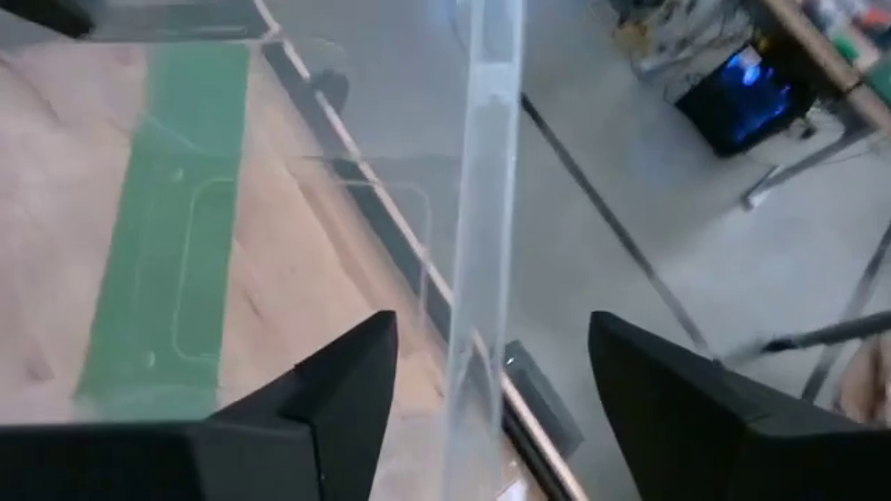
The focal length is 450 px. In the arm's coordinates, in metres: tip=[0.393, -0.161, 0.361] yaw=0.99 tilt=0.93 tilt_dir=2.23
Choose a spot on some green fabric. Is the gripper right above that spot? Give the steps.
Green fabric: at (156, 341)
Where the gripper would land: (300, 451)
Offset right in the picture ≈ -0.139 m
Offset up in the picture ≈ 0.084 m
Picture right, in the arm's axes = (cos(yaw), sin(yaw)) = (cos(0.99), sin(0.99)) = (0.549, 0.836)
Picture up, in the arm's axes = (-sin(yaw), cos(yaw)) = (-0.836, 0.549)
Move = offset right × picture right + offset up × picture up = -0.139 × (0.549, 0.836) + 0.084 × (-0.836, 0.549) = (-0.147, -0.070) m
New position = tip + move = (0.393, -0.161) + (-0.147, -0.070) = (0.246, -0.231) m
Distance to move = √((-0.147)² + (-0.070)²) = 0.163 m
Lined up (within 0.02 m)? 0.163 ≥ 0.02, so no
